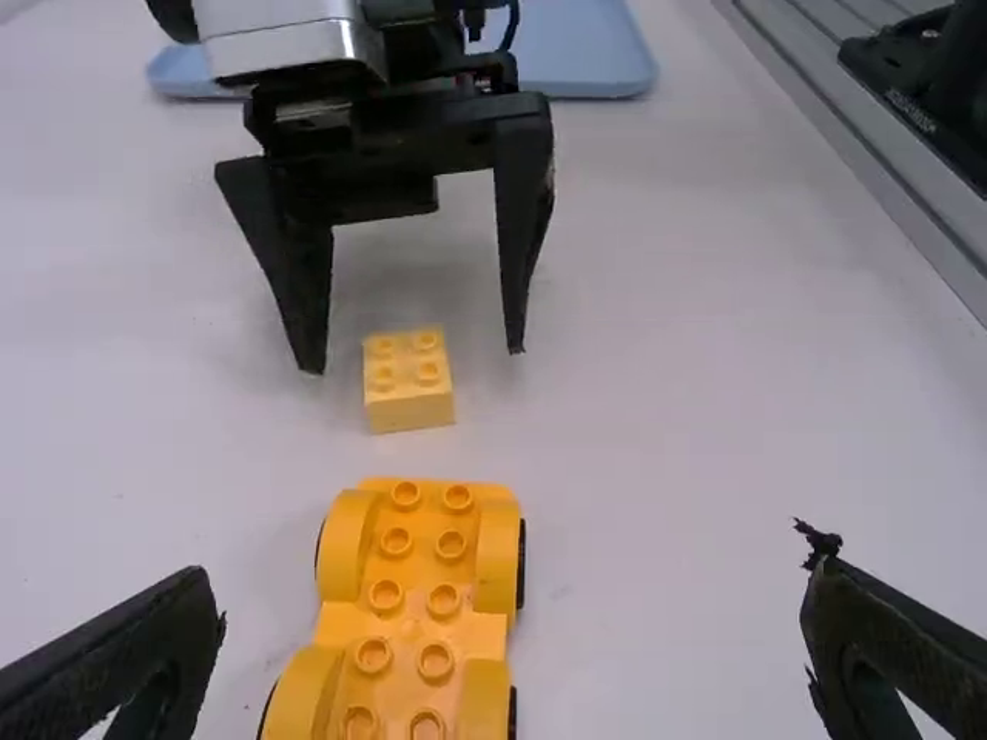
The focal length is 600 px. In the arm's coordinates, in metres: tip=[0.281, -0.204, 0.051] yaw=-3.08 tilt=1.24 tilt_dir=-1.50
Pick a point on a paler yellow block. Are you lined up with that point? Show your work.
Paler yellow block: pixel (406, 366)
Going straight down, the gripper lands at: (522, 711)
Error right in the image ≈ -0.041 m
Error up in the image ≈ 0.122 m
Image right, in the arm's axes = (cos(yaw), sin(yaw)) = (cos(-3.08), sin(-3.08)) = (-0.998, -0.062)
Image up, in the arm's axes = (-sin(yaw), cos(yaw)) = (0.062, -0.998)
Move = error right × image right + error up × image up = -0.041 × (-0.998, -0.062) + 0.122 × (0.062, -0.998) = (0.048, -0.119) m
New position = tip + move = (0.281, -0.204) + (0.048, -0.119) = (0.329, -0.323) m
Distance to move = √(0.048² + (-0.119)²) = 0.128 m
Lined up (within 0.02 m)? 0.128 ≥ 0.02, so no
